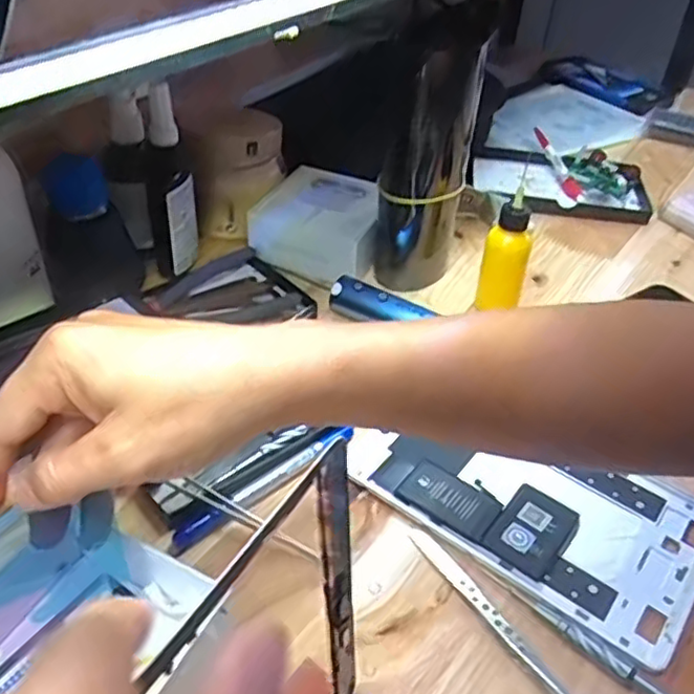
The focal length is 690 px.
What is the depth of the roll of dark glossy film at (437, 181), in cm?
53.9
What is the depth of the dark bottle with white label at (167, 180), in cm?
54.3
